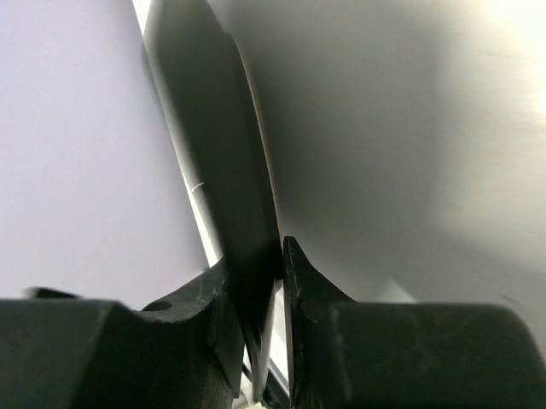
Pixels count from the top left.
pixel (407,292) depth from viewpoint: 12 cm
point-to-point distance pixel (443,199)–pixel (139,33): 47 cm
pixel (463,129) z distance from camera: 8 cm
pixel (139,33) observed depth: 44 cm
